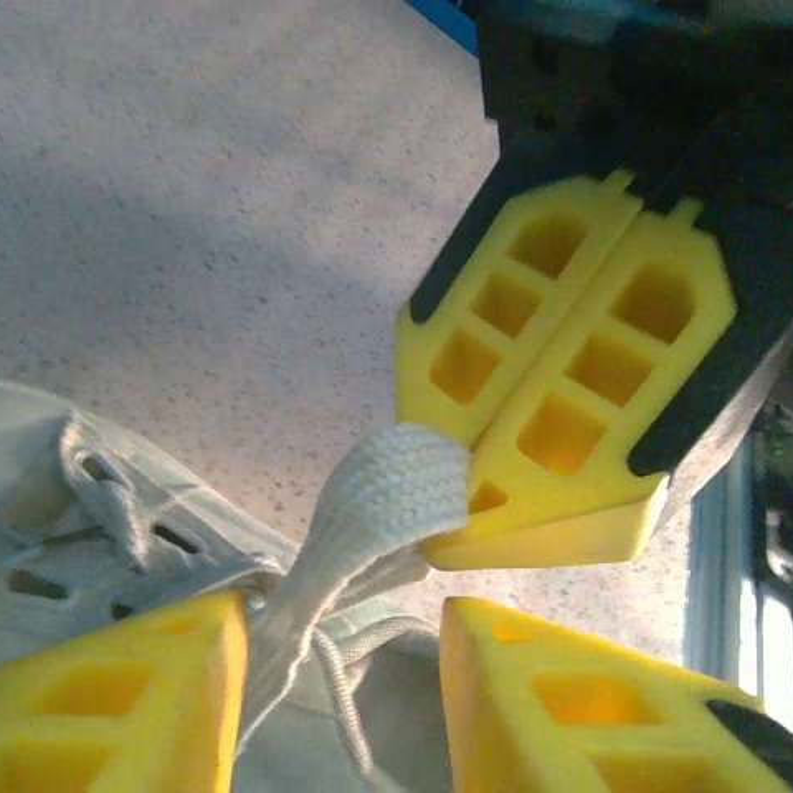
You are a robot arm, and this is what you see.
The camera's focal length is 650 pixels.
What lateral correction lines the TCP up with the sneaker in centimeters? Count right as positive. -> -9.6
